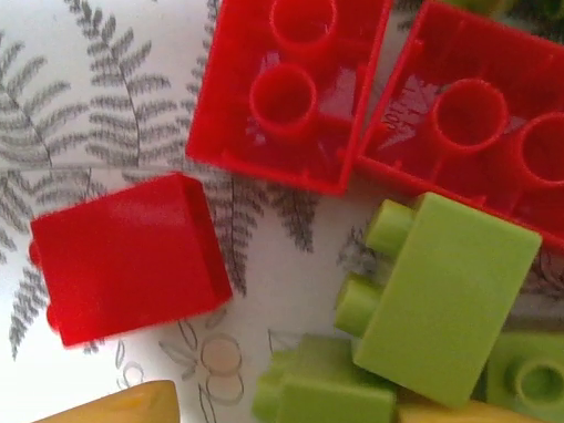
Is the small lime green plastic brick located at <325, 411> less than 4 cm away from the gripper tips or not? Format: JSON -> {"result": true}
